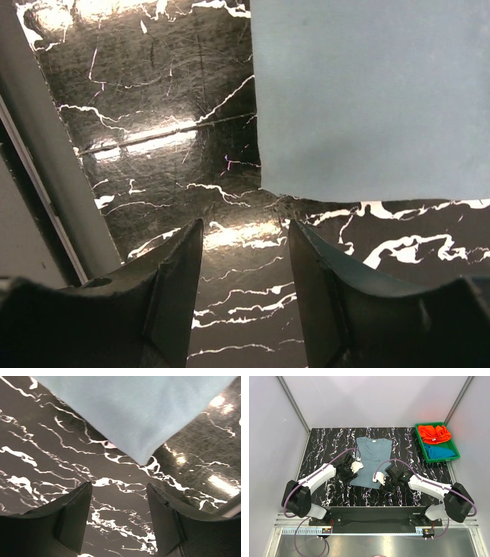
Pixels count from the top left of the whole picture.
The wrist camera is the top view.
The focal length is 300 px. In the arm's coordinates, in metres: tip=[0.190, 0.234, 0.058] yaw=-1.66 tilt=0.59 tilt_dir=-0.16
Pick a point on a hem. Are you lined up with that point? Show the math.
Hem: at (366, 196)
Going straight down, the gripper lands at: (242, 195)
Offset right in the image: about 0.071 m
Offset up in the image: about 0.006 m
Image right, in the arm's axes = (cos(yaw), sin(yaw)) = (cos(-1.66), sin(-1.66)) = (-0.089, -0.996)
Image up, in the arm's axes = (-sin(yaw), cos(yaw)) = (0.996, -0.089)
Move = offset right * image right + offset up * image up = 0.071 * (-0.089, -0.996) + 0.006 * (0.996, -0.089) = (0.000, -0.071) m
Goal = tip + move = (0.190, 0.234) + (0.000, -0.071) = (0.190, 0.163) m
Length of the move = sqrt(0.000^2 + (-0.071)^2) = 0.071 m
Lined up (within 0.02 m)? 0.071 >= 0.02, so no
